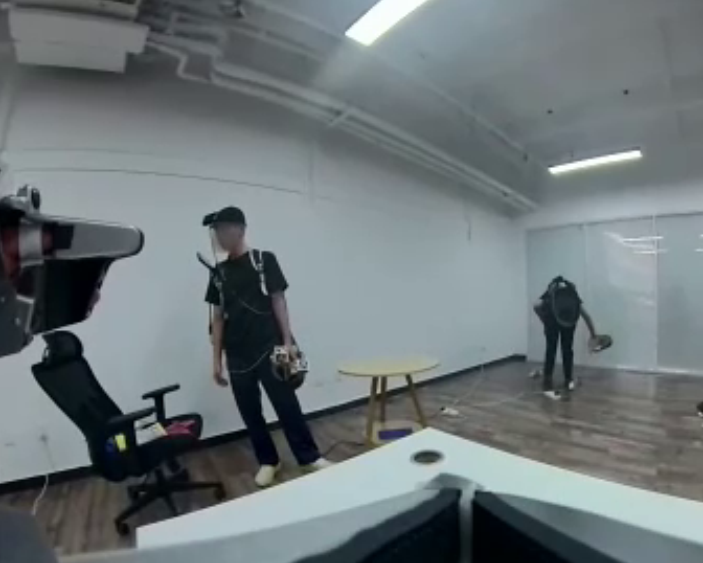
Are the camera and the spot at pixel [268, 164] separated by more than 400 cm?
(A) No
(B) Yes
A
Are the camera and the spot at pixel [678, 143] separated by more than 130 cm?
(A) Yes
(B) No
A
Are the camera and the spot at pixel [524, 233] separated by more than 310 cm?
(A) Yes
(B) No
A
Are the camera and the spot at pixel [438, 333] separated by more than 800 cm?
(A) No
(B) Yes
A
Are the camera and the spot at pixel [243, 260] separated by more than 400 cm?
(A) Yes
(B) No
B
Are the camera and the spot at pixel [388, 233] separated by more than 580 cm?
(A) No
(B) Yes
A
